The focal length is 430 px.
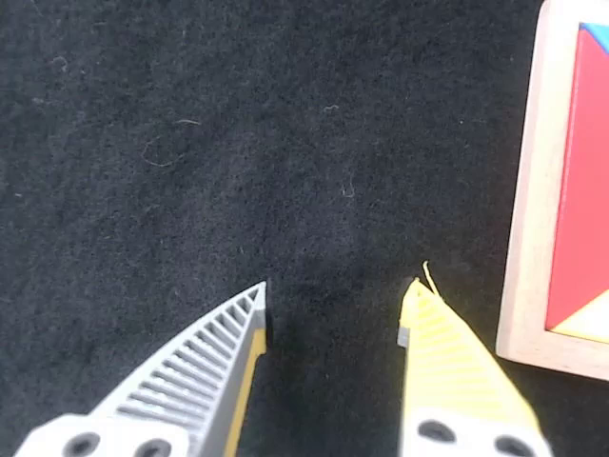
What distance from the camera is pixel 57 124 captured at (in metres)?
0.147

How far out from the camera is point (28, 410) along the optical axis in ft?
0.441

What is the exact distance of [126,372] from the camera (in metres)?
0.134

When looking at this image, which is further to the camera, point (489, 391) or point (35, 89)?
point (35, 89)

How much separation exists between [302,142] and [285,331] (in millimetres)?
61

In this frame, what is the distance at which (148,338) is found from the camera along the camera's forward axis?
0.135 m

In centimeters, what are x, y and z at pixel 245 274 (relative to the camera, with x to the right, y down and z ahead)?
(-1.6, 1.6, 13.7)

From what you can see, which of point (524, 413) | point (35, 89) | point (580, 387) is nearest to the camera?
point (524, 413)

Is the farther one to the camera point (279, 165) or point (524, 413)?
point (279, 165)

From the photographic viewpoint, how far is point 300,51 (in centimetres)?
14.7

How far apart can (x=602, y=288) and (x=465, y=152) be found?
0.055m

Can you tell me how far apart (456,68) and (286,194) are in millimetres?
70

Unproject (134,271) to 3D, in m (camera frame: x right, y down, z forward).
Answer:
(-0.051, 0.015, 0.139)

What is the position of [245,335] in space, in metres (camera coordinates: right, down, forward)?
(-0.012, 0.027, 0.105)

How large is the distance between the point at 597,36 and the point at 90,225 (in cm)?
16.9

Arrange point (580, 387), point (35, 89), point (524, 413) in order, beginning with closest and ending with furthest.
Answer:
point (524, 413) < point (580, 387) < point (35, 89)

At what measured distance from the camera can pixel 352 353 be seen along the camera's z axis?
13.3 centimetres

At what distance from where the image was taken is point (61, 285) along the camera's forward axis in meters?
0.139

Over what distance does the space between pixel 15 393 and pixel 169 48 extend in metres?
0.122

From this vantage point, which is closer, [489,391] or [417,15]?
[489,391]

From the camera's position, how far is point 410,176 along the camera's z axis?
14.0cm

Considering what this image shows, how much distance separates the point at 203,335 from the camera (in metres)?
0.103

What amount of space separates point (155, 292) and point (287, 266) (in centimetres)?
4.3
